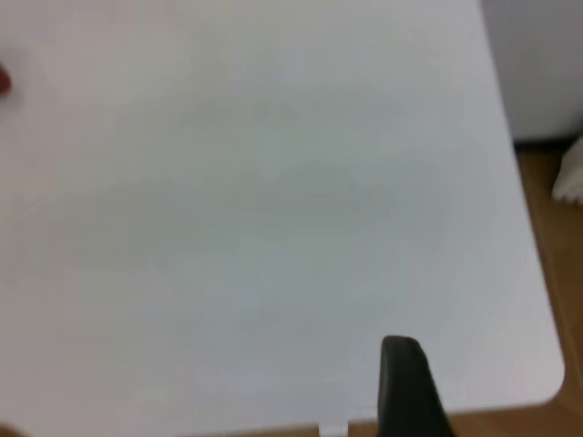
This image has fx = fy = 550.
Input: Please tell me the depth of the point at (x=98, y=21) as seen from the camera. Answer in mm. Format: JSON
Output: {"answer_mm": 562}
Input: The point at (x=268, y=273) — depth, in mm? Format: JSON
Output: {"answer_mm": 480}
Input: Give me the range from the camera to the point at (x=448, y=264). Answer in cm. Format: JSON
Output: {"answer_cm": 49.2}
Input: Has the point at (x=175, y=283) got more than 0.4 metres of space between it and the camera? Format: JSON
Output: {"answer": true}
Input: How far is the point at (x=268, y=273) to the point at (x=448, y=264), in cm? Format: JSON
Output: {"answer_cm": 16.0}
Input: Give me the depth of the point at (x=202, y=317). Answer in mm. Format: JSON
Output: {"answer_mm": 463}
